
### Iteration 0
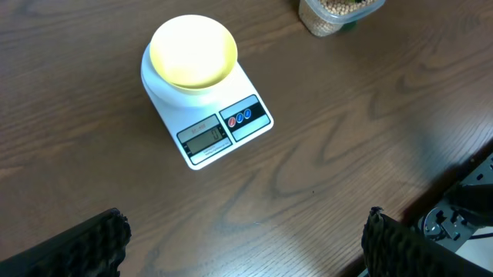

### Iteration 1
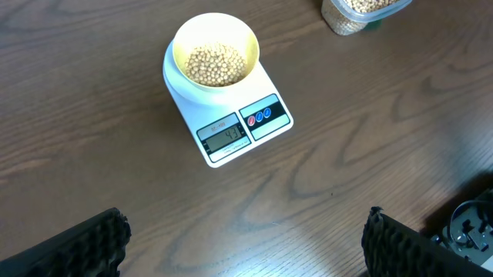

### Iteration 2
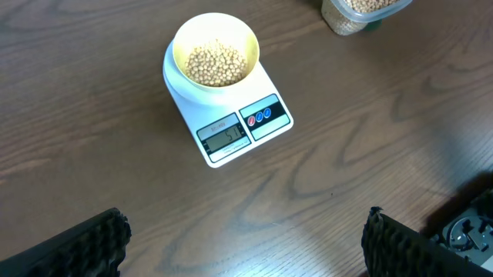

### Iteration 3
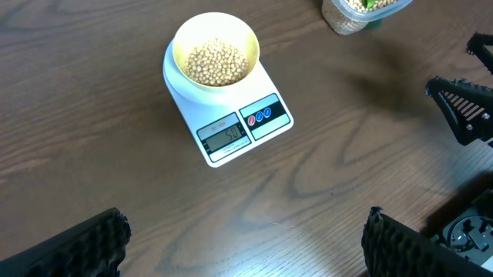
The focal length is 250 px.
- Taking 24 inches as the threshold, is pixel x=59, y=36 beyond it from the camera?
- Nope
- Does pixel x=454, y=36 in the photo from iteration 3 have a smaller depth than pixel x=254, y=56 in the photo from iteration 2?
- Nope
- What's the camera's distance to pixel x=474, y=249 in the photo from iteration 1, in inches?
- 13.9 inches
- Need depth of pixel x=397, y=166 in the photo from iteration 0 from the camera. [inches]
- 17.1 inches
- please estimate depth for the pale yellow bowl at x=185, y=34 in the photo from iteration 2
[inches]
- 14.0 inches
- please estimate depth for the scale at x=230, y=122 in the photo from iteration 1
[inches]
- 15.0 inches
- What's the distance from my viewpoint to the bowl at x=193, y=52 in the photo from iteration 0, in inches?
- 15.1 inches
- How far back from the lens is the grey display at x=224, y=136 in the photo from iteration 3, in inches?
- 14.9 inches
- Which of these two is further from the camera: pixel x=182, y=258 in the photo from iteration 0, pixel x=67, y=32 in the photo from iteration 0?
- Pixel x=67, y=32 in the photo from iteration 0
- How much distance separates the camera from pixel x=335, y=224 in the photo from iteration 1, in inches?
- 14.9 inches
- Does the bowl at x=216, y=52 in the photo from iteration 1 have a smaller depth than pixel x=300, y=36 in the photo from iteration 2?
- Yep
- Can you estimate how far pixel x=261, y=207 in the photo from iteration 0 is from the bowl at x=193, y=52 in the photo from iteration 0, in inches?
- 10.1 inches
